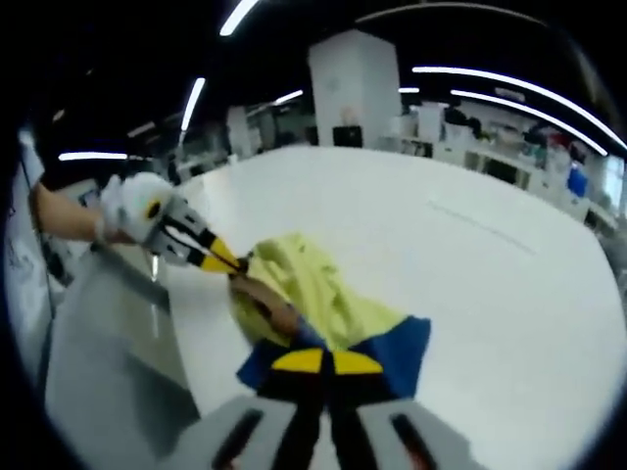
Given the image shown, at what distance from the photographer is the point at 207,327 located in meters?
0.236

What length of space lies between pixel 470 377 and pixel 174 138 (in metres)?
6.097

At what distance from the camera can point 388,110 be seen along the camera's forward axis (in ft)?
8.316

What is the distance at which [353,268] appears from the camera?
300 mm

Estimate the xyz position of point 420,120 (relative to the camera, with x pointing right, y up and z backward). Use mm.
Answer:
(1170, 1567, -1878)

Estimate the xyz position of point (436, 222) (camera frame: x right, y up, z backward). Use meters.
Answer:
(0.238, 0.061, -0.379)

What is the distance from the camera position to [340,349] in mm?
178

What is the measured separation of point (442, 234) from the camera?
13.55 inches

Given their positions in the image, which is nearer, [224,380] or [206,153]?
[224,380]

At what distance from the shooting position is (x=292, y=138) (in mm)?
4342

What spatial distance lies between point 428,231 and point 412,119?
8.380 ft

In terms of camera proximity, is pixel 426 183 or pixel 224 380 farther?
pixel 426 183

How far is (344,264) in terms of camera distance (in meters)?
0.310

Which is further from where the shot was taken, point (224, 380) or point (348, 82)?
point (348, 82)

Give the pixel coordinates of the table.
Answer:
(510, 305)

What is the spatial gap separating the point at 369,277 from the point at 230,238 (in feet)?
1.030

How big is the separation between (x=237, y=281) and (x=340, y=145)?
2.785 metres

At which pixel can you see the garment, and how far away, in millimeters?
[323, 283], 224 millimeters

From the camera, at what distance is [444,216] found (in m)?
0.397
